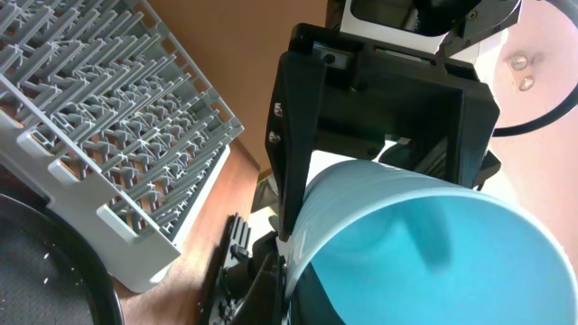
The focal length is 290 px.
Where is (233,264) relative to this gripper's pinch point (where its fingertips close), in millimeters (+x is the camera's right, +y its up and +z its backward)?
(-110, -168, -488)

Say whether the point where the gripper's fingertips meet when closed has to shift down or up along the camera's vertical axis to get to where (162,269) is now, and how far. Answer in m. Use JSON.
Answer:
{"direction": "down", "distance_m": 0.107}

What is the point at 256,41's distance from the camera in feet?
2.61

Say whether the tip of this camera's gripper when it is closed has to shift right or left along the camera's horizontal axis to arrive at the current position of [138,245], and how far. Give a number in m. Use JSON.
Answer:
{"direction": "left", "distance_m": 0.190}

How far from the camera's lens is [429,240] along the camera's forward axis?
0.427 ft

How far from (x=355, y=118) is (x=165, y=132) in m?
0.55

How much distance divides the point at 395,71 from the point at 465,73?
47 millimetres

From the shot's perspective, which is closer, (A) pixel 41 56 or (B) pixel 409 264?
(B) pixel 409 264

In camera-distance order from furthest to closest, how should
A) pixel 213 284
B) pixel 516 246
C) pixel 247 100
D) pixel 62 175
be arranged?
pixel 247 100 > pixel 213 284 > pixel 62 175 > pixel 516 246

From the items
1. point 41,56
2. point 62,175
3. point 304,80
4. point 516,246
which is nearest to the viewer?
point 516,246

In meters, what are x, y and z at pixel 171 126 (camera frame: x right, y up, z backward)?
(-0.261, 0.081, -0.645)

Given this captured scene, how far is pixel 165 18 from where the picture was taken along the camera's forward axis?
74.7 cm

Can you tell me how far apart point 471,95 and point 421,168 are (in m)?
0.05

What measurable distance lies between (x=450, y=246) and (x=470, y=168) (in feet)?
0.12

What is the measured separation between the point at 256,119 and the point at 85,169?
62.4 cm

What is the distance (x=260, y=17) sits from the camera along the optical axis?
771 millimetres

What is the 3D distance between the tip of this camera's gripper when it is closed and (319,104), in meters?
0.07

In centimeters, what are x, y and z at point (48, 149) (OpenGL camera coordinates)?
(-26.6, 1.6, -32.0)

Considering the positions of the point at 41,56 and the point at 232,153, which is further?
the point at 232,153

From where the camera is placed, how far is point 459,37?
0.646 feet

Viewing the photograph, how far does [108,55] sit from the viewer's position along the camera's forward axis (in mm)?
581

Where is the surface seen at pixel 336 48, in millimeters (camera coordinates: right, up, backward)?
(24, 60, -152)

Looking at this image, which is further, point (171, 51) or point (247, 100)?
point (247, 100)

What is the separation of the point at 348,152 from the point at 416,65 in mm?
62

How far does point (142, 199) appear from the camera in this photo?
19.25 inches

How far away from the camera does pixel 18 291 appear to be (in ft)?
0.97

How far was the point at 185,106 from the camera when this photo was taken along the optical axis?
2.075ft
